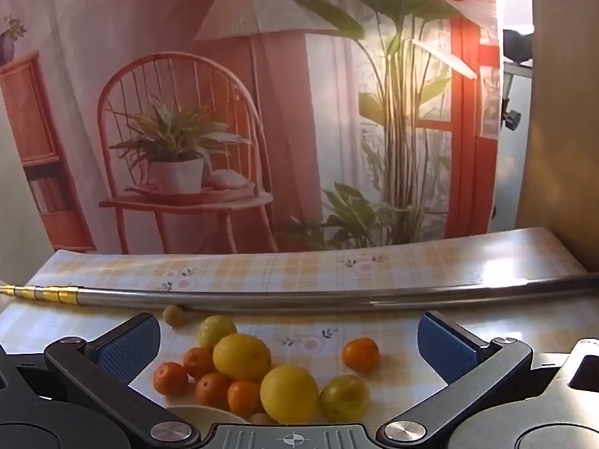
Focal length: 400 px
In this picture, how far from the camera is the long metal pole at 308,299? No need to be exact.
Roughly 0.48m
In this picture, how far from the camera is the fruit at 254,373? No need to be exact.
Roughly 0.38m
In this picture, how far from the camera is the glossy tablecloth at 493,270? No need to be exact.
Roughly 0.51m
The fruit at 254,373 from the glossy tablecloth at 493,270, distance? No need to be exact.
Roughly 0.36m
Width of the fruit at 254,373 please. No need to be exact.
Roughly 0.06m
